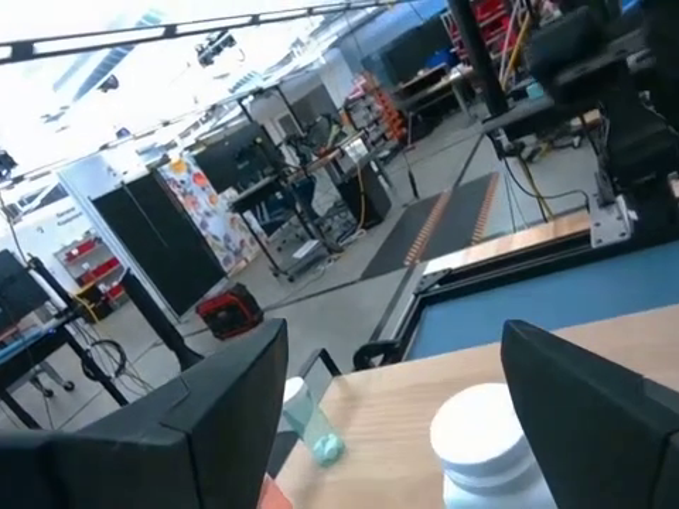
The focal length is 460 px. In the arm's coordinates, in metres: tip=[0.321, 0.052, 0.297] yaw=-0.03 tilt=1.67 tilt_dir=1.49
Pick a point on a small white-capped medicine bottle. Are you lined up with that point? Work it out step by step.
Small white-capped medicine bottle: pixel (494, 480)
Where the gripper would land if it went straight down: below the picture
Offset right in the picture ≈ 0.002 m
Offset up in the picture ≈ 0.062 m
Picture right, in the arm's axes = (cos(yaw), sin(yaw)) = (cos(-0.03), sin(-0.03)) = (1.000, -0.030)
Picture up, in the arm's axes = (-sin(yaw), cos(yaw)) = (0.030, 1.000)
Move = offset right × picture right + offset up × picture up = 0.002 × (1.000, -0.030) + 0.062 × (0.030, 1.000) = (0.004, 0.062) m
Goal = tip + move = (0.321, 0.052) + (0.004, 0.062) = (0.325, 0.114) m
Distance to move = √(0.004² + 0.062²) = 0.062 m
Lined up (within 0.02 m)? 0.062 ≥ 0.02, so no
